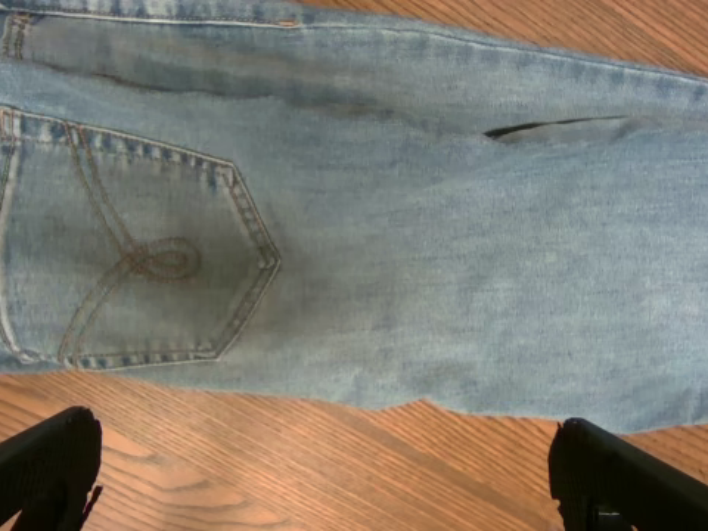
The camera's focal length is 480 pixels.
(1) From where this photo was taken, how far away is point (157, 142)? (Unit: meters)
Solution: 0.242m
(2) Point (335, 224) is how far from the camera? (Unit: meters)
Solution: 0.271m
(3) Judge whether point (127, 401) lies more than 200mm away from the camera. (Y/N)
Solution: Y
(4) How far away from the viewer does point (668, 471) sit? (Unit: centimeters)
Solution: 7.3cm
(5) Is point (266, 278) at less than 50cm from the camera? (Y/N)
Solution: Y
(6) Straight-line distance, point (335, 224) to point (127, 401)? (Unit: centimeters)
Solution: 17.7cm
